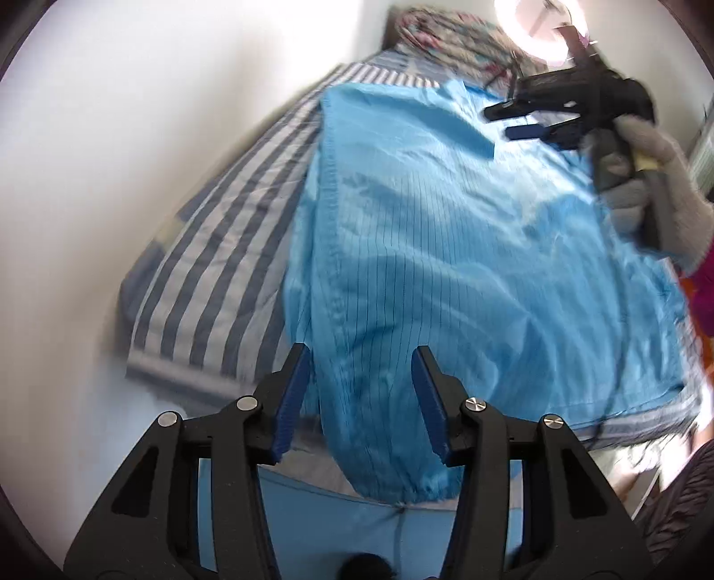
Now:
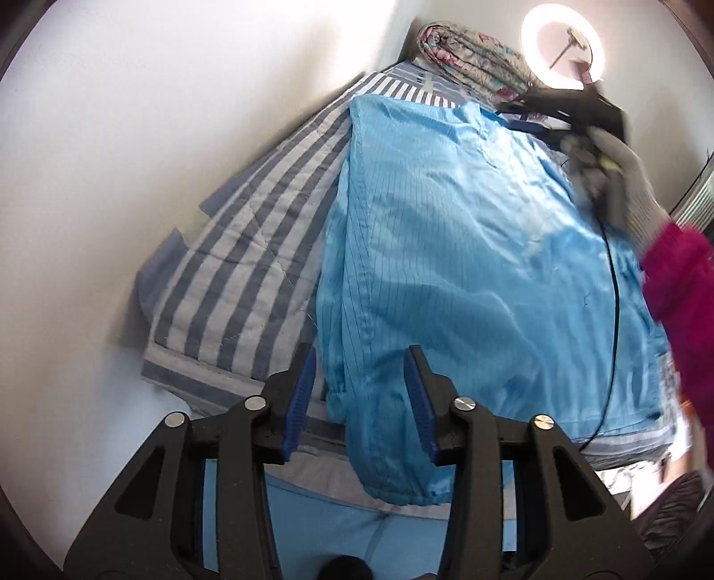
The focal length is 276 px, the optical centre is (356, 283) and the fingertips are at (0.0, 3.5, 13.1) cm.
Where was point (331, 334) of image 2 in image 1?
[300, 320]
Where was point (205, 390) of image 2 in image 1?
[180, 388]
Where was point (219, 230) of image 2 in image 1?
[191, 234]
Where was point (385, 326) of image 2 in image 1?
[358, 303]
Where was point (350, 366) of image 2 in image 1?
[320, 350]
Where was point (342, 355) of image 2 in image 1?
[311, 339]
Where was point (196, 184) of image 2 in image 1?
[170, 193]
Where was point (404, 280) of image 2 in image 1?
[376, 255]
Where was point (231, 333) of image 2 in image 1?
[202, 331]
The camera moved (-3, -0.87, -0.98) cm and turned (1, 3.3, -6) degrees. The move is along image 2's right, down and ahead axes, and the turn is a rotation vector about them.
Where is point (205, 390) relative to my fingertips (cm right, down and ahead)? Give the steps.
Same point in image 1: (180, 388)
Lens distortion: too large to triangulate
Depth: about 13.2 cm
Right of the camera: about -8.6 cm
Down from the camera: about 6.1 cm
From the fingertips = (right, down, depth) - fingertips = (-8.6, 6.1, 13.2) - (0.0, 3.5, 13.1) = (-8.6, 2.6, 0.1) cm
Between the fingers? no
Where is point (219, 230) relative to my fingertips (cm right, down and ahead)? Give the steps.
Same point in image 1: (191, 234)
Lens distortion: too large to triangulate
Depth: about 18.3 cm
Right of the camera: about -10.1 cm
Down from the camera: about -4.0 cm
From the fingertips = (right, down, depth) - fingertips = (-10.1, -4.0, 18.3) - (0.0, 3.5, 13.1) = (-10.1, -7.5, 5.2) cm
Between the fingers? no
